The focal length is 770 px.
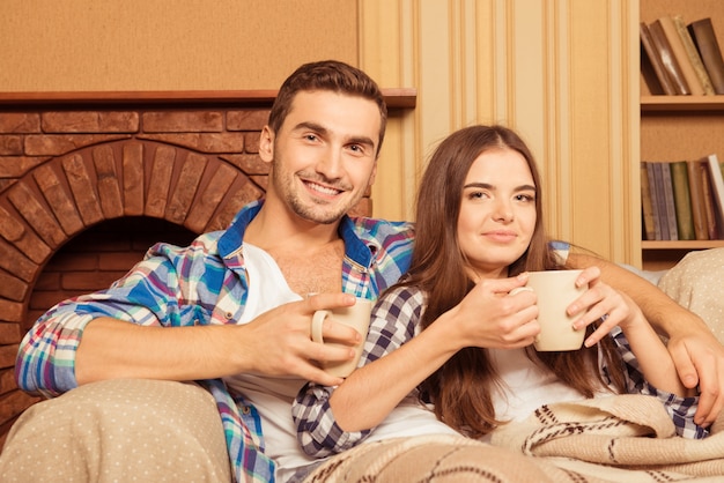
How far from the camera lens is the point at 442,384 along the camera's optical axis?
1362 millimetres

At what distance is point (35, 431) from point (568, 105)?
1.97 meters

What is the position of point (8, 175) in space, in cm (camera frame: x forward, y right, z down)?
(239, -110, -21)

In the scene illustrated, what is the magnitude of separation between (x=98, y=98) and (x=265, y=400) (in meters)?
1.35

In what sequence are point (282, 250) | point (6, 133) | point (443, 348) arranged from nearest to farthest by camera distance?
point (443, 348) < point (282, 250) < point (6, 133)

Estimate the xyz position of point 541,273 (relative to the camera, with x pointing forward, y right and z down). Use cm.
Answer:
(108, 25, 4)

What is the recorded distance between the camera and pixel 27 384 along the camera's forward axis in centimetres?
125

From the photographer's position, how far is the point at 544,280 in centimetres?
107

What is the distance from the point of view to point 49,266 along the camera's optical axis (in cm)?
259

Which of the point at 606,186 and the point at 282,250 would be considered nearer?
the point at 282,250

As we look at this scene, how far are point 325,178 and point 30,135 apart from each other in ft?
4.23

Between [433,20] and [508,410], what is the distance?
1531 millimetres

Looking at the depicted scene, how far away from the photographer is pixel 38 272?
95.3 inches

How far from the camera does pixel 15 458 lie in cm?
101

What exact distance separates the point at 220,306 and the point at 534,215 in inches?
24.2

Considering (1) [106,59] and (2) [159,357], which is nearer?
(2) [159,357]

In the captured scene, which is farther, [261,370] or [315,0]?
[315,0]

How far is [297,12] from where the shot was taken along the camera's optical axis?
2.53 m

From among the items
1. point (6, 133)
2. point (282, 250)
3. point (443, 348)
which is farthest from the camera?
point (6, 133)

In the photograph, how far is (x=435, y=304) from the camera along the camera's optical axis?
1393 mm

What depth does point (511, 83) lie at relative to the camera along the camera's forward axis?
98.7 inches

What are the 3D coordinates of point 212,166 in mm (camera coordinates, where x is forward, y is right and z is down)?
(2400, -466, -232)

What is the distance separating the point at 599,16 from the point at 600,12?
2 cm
